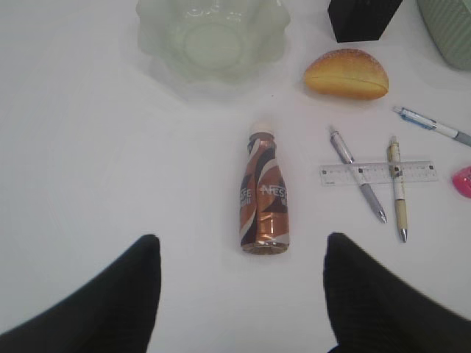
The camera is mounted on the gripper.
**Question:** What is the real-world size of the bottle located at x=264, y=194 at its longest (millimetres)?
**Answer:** It's about 154 mm long.

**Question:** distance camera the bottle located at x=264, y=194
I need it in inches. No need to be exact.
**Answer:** Depth: 16 in.

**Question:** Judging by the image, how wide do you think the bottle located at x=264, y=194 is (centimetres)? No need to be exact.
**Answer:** About 5 cm, judging by the image.

